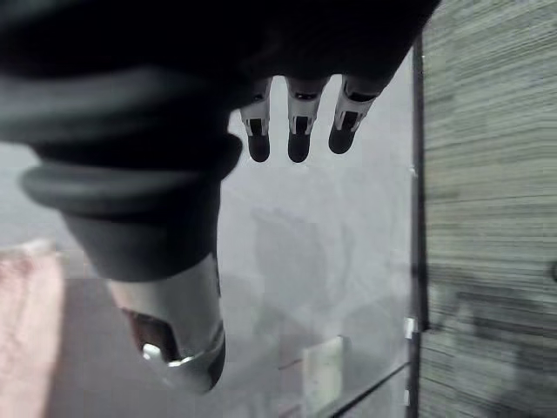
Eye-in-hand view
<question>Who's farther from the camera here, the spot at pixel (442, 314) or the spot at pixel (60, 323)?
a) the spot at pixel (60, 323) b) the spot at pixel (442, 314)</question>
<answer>b</answer>
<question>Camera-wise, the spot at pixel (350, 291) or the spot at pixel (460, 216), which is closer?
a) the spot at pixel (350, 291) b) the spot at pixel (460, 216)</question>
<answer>a</answer>
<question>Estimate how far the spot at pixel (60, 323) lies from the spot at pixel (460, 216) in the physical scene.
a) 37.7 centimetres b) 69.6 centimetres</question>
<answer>b</answer>
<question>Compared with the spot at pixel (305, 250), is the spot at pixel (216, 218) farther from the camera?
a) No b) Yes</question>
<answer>a</answer>
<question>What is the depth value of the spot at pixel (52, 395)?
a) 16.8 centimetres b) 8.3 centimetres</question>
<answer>a</answer>
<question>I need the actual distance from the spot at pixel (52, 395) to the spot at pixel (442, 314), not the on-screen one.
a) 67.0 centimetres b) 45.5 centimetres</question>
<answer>a</answer>
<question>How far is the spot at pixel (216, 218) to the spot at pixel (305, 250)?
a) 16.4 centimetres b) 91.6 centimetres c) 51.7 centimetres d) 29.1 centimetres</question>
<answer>d</answer>
